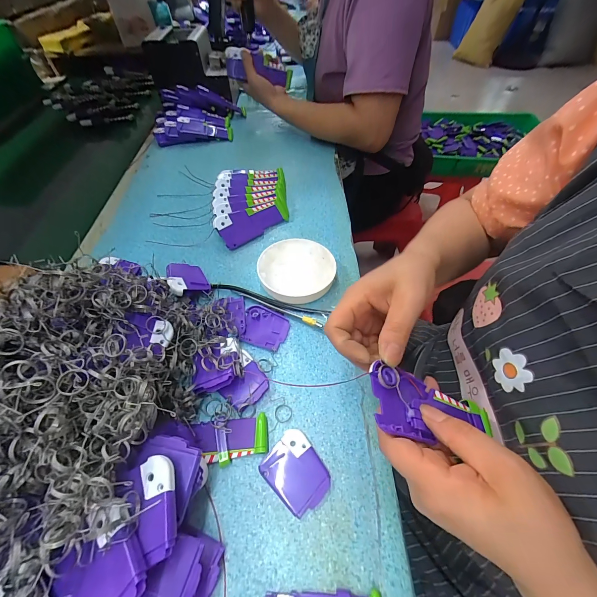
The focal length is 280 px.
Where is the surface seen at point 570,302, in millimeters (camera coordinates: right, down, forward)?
(182, 3, 190)

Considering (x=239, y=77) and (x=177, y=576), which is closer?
(x=177, y=576)

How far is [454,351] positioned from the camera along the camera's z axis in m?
0.308

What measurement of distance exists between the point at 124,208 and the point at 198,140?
0.243 m

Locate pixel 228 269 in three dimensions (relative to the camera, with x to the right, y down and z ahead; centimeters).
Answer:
(-10.4, -4.3, 42.3)

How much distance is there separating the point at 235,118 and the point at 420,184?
558 mm

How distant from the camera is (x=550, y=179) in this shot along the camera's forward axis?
0.255m

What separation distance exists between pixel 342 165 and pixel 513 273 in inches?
23.68

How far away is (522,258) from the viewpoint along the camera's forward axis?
0.238m

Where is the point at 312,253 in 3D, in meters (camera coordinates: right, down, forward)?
(0.020, -0.064, 0.406)

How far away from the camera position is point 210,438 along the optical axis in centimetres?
28.8

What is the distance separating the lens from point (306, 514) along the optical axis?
0.829 feet

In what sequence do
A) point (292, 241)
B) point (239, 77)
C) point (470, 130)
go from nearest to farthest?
point (292, 241)
point (239, 77)
point (470, 130)

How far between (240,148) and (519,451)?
0.714m

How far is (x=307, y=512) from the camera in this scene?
0.831 feet

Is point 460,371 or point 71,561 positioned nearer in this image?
point 71,561

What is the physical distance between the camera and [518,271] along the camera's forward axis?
0.229m

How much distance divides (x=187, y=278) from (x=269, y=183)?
0.244 m

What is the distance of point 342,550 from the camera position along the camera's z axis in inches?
9.40

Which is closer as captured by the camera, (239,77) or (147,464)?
(147,464)

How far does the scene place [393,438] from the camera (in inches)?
7.63

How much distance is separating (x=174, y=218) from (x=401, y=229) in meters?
0.687

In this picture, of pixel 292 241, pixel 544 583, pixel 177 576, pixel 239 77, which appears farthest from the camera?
pixel 239 77
